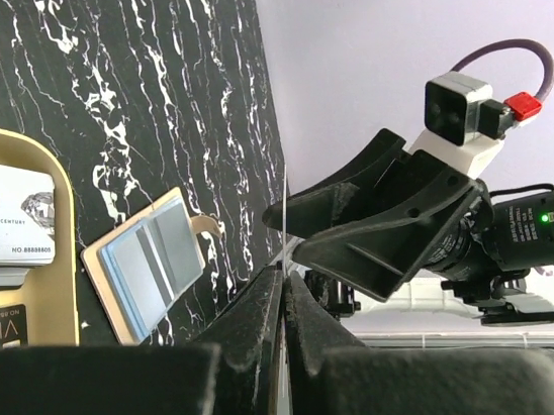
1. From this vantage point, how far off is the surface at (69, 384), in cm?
3.2
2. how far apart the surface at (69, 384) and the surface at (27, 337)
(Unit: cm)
27.4
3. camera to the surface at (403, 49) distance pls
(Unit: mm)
767
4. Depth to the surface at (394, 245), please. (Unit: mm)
259
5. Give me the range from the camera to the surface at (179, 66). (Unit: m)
0.488
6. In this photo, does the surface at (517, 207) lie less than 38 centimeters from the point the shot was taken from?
yes
